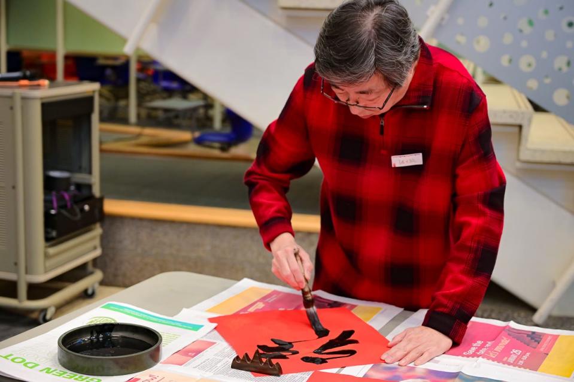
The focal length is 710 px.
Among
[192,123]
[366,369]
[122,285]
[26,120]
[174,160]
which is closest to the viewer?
[366,369]

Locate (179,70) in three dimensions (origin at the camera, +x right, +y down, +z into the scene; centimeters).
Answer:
(-43, -48, 287)

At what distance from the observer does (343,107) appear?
1.45 metres

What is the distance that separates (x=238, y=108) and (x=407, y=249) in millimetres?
1534

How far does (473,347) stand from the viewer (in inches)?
49.6

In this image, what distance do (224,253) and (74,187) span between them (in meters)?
0.71

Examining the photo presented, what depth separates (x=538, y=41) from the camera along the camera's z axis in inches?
93.7

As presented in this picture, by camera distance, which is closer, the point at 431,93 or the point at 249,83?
the point at 431,93

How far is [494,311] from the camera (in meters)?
2.95

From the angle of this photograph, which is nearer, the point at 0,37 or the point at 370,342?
the point at 370,342

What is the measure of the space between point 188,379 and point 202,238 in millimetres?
2079

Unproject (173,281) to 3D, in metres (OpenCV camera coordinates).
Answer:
(-0.25, 0.20, 1.56)

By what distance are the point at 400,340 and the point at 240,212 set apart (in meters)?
2.07

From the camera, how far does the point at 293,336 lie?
127cm

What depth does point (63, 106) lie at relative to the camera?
9.25 feet

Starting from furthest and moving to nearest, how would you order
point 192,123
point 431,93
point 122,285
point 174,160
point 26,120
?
point 192,123, point 174,160, point 122,285, point 26,120, point 431,93

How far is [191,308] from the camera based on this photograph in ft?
4.58

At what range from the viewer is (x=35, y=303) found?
279 cm

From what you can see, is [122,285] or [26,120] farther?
[122,285]

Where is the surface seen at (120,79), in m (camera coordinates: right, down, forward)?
(-1.57, -1.05, 6.71)

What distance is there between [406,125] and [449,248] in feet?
0.92

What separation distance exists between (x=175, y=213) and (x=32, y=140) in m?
0.75

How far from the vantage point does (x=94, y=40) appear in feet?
18.5
